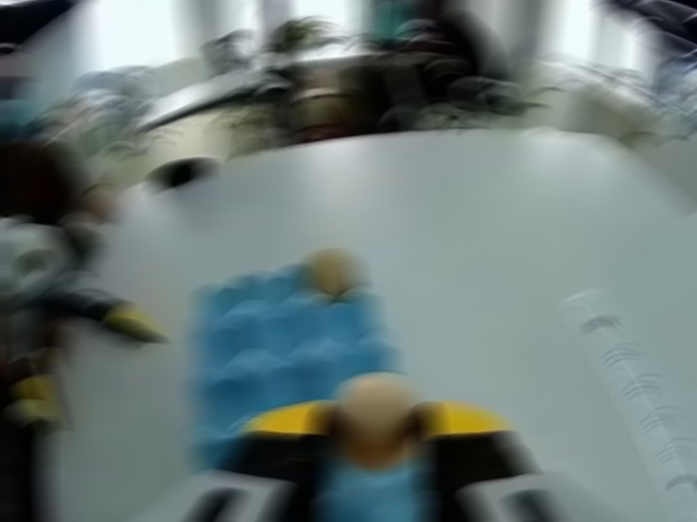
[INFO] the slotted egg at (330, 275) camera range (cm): 24.7
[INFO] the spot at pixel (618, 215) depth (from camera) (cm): 36.3
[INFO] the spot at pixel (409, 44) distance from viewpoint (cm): 136.9
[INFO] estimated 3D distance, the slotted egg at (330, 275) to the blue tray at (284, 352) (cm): 7.1
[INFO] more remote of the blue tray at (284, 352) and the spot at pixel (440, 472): blue tray at (284, 352)
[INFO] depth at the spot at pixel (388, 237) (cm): 34.4
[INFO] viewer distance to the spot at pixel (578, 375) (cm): 20.1
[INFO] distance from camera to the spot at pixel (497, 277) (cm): 29.2
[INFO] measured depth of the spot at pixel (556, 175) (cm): 44.9
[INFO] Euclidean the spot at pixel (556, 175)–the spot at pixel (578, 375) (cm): 39.6
